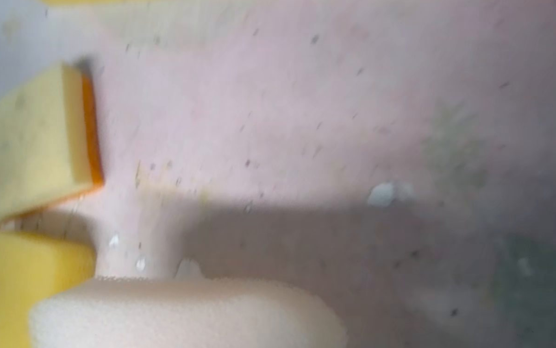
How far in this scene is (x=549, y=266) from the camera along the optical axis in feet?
0.356

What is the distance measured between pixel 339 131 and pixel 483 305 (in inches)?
3.23

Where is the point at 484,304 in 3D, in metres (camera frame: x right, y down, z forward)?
(0.075, 0.044, 0.112)

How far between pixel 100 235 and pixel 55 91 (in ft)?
0.258

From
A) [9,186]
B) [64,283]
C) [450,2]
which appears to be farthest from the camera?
[9,186]

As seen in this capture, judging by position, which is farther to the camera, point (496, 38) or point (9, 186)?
point (9, 186)

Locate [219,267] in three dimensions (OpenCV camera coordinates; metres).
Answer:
(-0.029, 0.043, 0.148)

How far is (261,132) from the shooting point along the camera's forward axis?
0.152 m

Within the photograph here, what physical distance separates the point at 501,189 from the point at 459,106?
33 mm

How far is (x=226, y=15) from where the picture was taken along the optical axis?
16.8 cm

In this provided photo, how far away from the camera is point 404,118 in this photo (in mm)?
132

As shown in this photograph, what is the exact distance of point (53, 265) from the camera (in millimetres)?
151

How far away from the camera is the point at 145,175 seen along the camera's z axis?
17.1 cm

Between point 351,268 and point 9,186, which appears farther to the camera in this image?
point 9,186

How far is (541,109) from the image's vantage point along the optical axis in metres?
0.117

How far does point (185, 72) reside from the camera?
17.2 centimetres

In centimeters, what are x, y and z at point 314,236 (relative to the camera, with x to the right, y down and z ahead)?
(1.6, 2.6, 13.6)

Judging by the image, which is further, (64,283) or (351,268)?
(64,283)

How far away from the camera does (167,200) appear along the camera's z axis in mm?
164

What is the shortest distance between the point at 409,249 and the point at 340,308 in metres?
0.036

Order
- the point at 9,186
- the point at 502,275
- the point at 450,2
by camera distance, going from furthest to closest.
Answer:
the point at 9,186 → the point at 450,2 → the point at 502,275

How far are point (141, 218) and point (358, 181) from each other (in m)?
0.116

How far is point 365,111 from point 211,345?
0.341 ft
